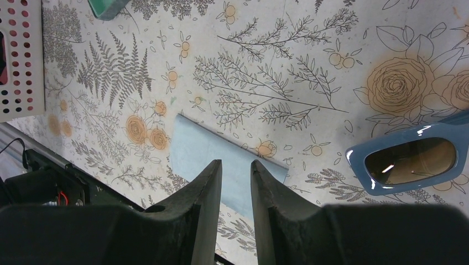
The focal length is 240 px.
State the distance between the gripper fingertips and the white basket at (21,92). I'd put it at 42.2cm.
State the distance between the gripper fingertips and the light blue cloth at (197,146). I'd put it at 12.9cm.
